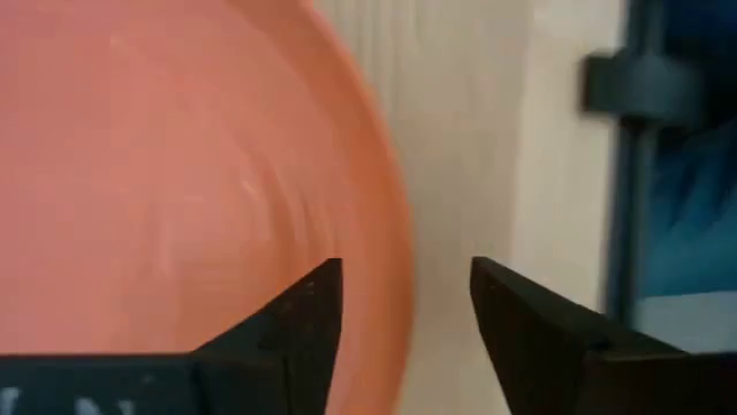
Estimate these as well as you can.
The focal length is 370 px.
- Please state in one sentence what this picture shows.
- The picture shows a blurry close view of a rounded, orange-pink plate or similar dish on a pale wooden surface, with dark gripper jaws at the lower edge.
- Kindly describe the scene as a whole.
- A large orange-pink dish with a curved rim fills the left side of the view and rests on a light wood-coloured surface. Two dark gripper jaws extend upward from the bottom edge, one on either side of the dish's rim. On the right, a dark bar with a blocky fitting stands in front of a blurred blue area.
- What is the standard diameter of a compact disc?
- A standard compact disc has a diameter of 12 centimetres.
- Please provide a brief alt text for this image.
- A robotic gripper positioned over the rim of an orange-pink dish on a light wooden surface.
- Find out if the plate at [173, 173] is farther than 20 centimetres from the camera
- no
